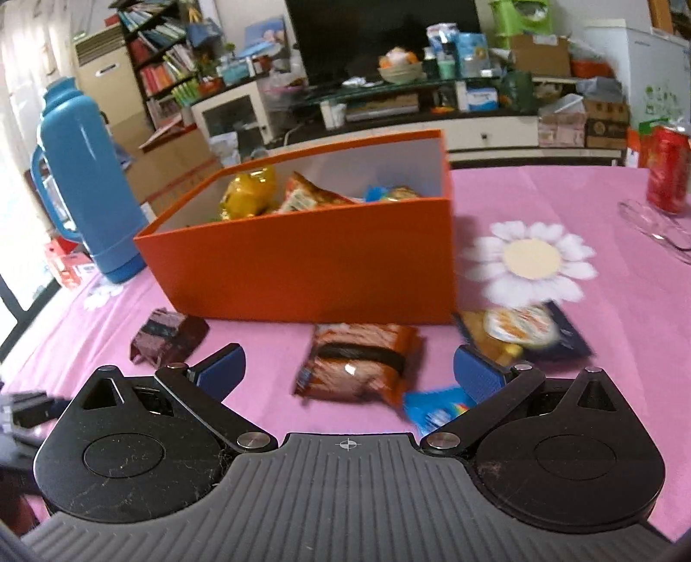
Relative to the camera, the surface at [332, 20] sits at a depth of 139 cm.
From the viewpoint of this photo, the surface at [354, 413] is 19 cm away.
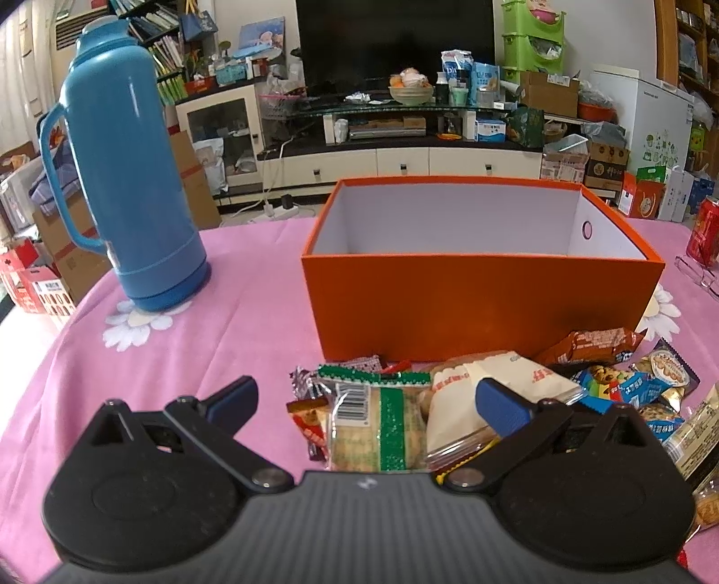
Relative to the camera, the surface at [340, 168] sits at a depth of 150 cm.
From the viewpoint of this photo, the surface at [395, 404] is 17 cm away.
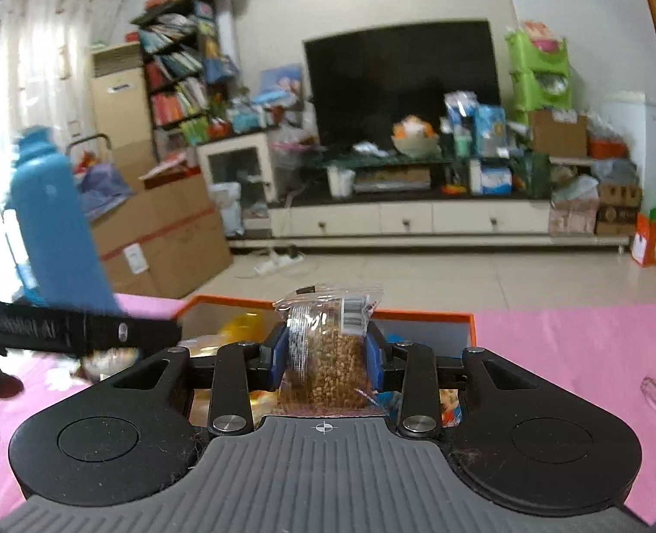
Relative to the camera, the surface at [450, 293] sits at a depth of 120 cm.
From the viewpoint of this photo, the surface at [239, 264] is 171 cm away.
